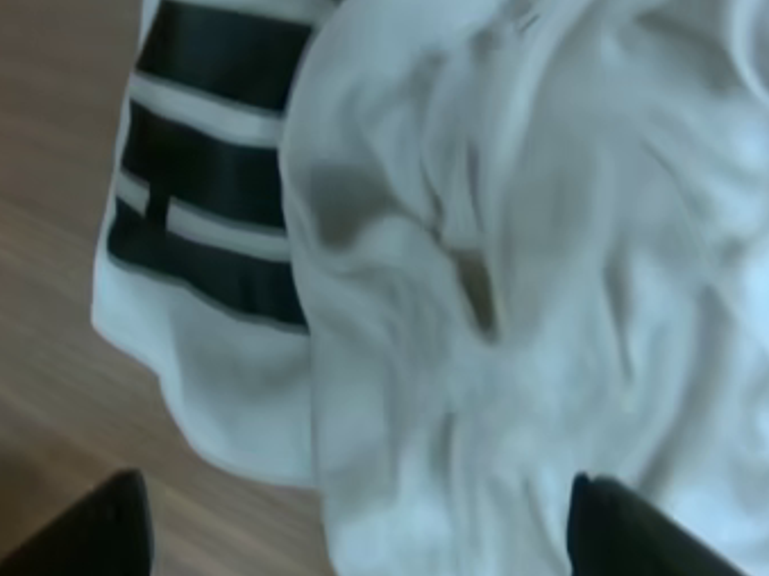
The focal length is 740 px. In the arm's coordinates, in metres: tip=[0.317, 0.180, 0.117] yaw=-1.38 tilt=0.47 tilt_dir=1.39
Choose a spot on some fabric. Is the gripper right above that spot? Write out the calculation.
Fabric: at (693, 130)
Where the gripper would land: (520, 325)
Error right in the image: about 0.029 m
Error up in the image: about 0.042 m
Image right, in the arm's axes = (cos(yaw), sin(yaw)) = (cos(-1.38), sin(-1.38)) = (0.190, -0.982)
Image up, in the arm's axes = (-sin(yaw), cos(yaw)) = (0.982, 0.190)
Move = error right * image right + error up * image up = 0.029 * (0.190, -0.982) + 0.042 * (0.982, 0.190) = (0.047, -0.020) m
Target = tip + move = (0.317, 0.180) + (0.047, -0.020) = (0.364, 0.160) m
Length of the move = sqrt(0.047^2 + (-0.020)^2) = 0.051 m
Lined up (within 0.02 m)? 0.051 >= 0.02, so no
